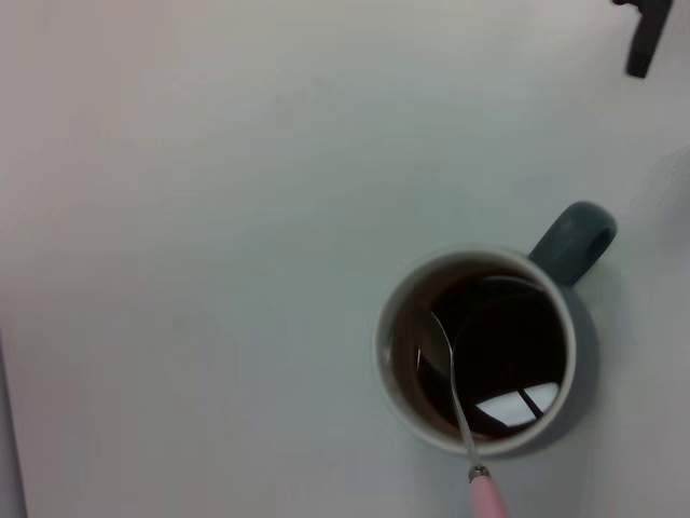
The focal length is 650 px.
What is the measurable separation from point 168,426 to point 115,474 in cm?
4.7

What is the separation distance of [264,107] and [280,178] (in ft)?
0.157

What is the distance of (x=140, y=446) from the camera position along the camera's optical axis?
0.399 metres

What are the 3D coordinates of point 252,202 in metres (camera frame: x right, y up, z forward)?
(-0.051, 0.036, 0.397)

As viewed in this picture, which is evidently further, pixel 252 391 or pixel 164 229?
pixel 164 229

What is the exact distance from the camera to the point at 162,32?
0.444 m

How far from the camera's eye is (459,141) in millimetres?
353

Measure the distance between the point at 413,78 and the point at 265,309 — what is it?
0.511ft

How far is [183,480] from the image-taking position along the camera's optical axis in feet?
1.262

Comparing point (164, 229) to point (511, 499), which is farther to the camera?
point (164, 229)

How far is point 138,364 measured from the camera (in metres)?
0.410

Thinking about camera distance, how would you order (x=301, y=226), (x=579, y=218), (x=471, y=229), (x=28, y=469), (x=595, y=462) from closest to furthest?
(x=579, y=218) < (x=595, y=462) < (x=471, y=229) < (x=301, y=226) < (x=28, y=469)

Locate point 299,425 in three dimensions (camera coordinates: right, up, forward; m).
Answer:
(-0.021, -0.090, 0.362)

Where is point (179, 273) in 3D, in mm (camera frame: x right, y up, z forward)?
(-98, -7, 409)

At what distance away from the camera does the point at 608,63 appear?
33.1cm

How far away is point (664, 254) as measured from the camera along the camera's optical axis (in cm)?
30.8

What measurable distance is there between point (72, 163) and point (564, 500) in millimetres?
370

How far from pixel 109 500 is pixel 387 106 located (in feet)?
0.943

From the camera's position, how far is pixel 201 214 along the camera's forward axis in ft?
1.344

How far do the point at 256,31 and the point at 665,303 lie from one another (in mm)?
283

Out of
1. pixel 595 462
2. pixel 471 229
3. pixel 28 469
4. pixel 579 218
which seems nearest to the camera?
pixel 579 218

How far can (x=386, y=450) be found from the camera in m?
0.342

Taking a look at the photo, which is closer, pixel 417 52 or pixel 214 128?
pixel 417 52
